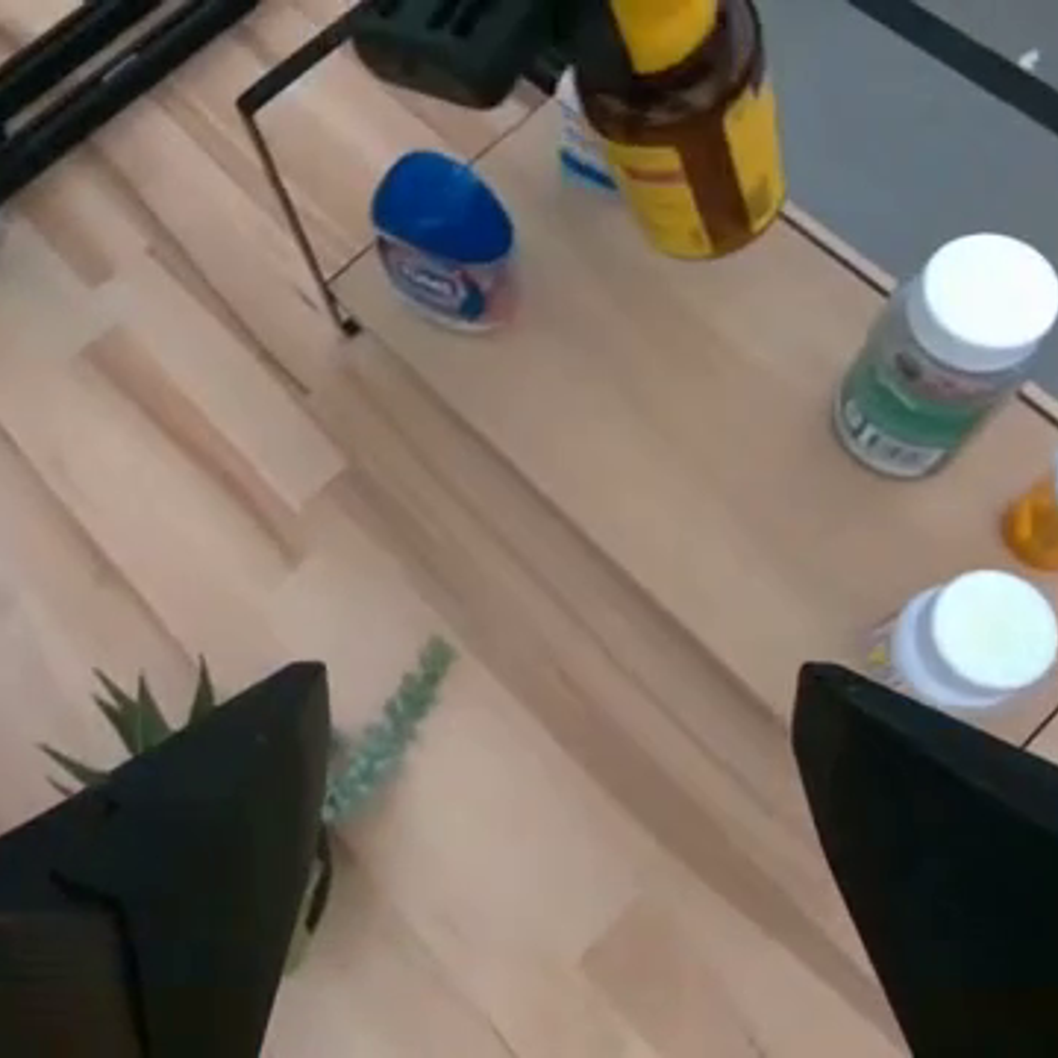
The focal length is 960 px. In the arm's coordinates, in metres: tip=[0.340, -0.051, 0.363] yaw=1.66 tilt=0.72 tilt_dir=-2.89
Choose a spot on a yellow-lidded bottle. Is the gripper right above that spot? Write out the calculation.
Yellow-lidded bottle: pixel (683, 119)
Where the gripper would land: (620, 843)
Gap right in the image: about 0.037 m
Gap up in the image: about 0.242 m
Image right, in the arm's axes = (cos(yaw), sin(yaw)) = (cos(1.66), sin(1.66)) = (-0.089, 0.996)
Image up, in the arm's axes = (-sin(yaw), cos(yaw)) = (-0.996, -0.089)
Move = gap right * image right + gap up * image up = 0.037 * (-0.089, 0.996) + 0.242 * (-0.996, -0.089) = (-0.244, 0.015) m
Goal = tip + move = (0.340, -0.051) + (-0.244, 0.015) = (0.096, -0.036) m
Distance to move = sqrt((-0.244)^2 + 0.015^2) = 0.244 m
Lined up (within 0.02 m)? 0.244 >= 0.02, so no
